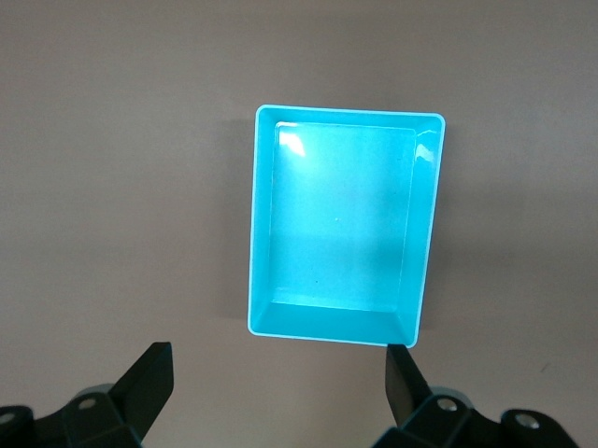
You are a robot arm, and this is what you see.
Please report the distance between the lens and the spot at pixel (318, 20). No need to be exact.
=> 53 centimeters.
Depth estimate for the spot at pixel (166, 147), please. No need to be exact.
=> 58 centimeters.
The spot at pixel (246, 188) to the spot at pixel (166, 147), how far? No need to be exact.
=> 14 centimeters.
The spot at pixel (318, 20) to the spot at pixel (152, 214), how far? No need to be exact.
=> 40 centimeters.
Measure how far the spot at pixel (73, 118) and the spot at pixel (472, 386) are from each other. No need to be exact.
=> 81 centimeters.
For this image, determine the depth of the spot at pixel (246, 188). No need to be exact.
=> 59 centimeters.
What's the depth to the spot at pixel (28, 301)? No need to be exact.
=> 65 centimeters.
